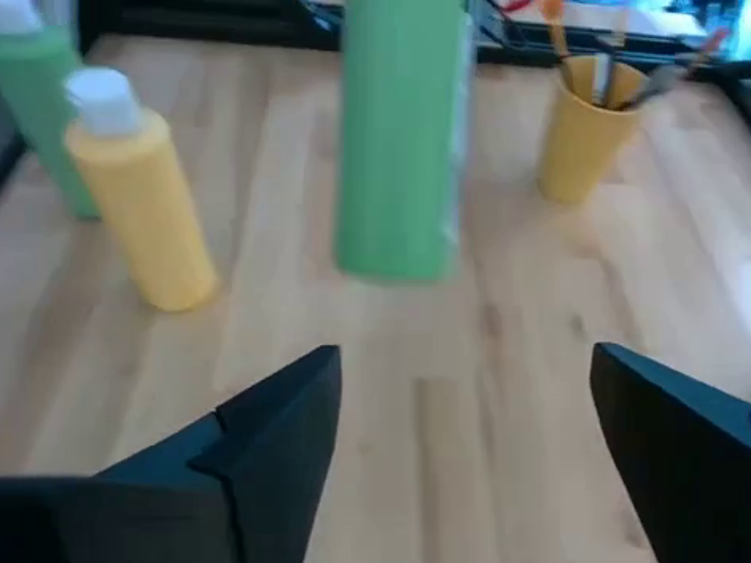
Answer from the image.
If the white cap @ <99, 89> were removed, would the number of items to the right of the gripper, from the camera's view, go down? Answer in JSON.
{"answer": "no"}

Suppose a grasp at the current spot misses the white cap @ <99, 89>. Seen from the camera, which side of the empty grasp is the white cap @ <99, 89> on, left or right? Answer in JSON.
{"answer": "left"}

